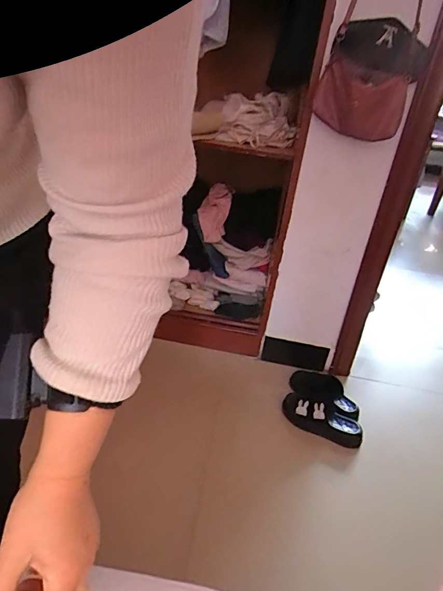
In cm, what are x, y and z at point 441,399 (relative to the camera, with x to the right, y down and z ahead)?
(74.8, 35.2, 140.9)

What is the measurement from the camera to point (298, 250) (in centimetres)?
156.4

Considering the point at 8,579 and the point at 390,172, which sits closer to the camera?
the point at 8,579

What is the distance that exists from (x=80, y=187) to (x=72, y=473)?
0.211 m

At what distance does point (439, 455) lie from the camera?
4.604ft

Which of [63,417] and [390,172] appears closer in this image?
[63,417]

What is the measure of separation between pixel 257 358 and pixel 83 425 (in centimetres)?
120.8

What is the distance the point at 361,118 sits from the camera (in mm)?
1046

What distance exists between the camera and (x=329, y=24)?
3.354 feet

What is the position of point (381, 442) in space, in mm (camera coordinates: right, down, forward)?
(595, 544, 1538)

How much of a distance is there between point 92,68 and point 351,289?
4.034 feet

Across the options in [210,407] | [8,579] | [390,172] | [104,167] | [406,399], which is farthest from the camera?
[406,399]

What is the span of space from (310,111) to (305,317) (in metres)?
0.689

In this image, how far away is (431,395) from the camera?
57.28 inches

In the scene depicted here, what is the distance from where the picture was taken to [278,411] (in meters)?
1.311

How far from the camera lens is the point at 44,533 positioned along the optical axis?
30.4 centimetres

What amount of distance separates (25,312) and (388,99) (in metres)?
0.962

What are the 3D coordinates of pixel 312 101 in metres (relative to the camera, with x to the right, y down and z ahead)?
(0.242, -0.517, 1.101)

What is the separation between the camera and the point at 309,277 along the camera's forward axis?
150.2cm

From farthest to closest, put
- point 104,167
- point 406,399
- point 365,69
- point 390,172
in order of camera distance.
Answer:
point 406,399 → point 390,172 → point 365,69 → point 104,167

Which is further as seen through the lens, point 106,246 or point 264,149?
point 264,149

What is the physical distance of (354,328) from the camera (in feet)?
4.565

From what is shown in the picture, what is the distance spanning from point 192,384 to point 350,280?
63.8 cm
